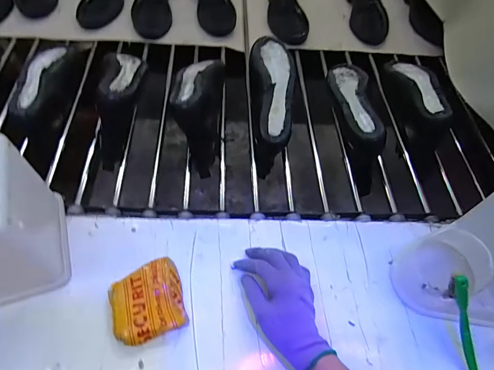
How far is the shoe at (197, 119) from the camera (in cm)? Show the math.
Opposite edges: (212, 60), (200, 178)
Real span parallel to the image plane ~ 21.7 cm
Apparent span = sqrt((212 - 200)**2 + (178 - 60)**2) = 119 px
Focal length ~ 350 px
Depth = focal length * real span / apparent span = 350 * 21.7 / 119 = 63.8 cm
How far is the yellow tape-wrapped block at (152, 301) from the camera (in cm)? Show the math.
Opposite edges: (112, 318), (182, 287)
Real span parallel to the image plane ~ 9.7 cm
Apparent span = sqrt((182 - 112)**2 + (318 - 287)**2) = 77 px
Depth = focal length * real span / apparent span = 350 * 9.7 / 77 = 44.1 cm
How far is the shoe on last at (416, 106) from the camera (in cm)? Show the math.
Opposite edges: (397, 61), (433, 149)
Real span parallel to the image plane ~ 18.5 cm
Apparent span = sqrt((433 - 397)**2 + (149 - 61)**2) = 95 px
Depth = focal length * real span / apparent span = 350 * 18.5 / 95 = 68.2 cm
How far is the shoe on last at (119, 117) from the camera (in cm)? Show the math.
Opposite edges: (135, 56), (104, 168)
Real span parallel to the image plane ~ 21.0 cm
Apparent span = sqrt((135 - 104)**2 + (168 - 56)**2) = 116 px
Depth = focal length * real span / apparent span = 350 * 21.0 / 116 = 63.4 cm
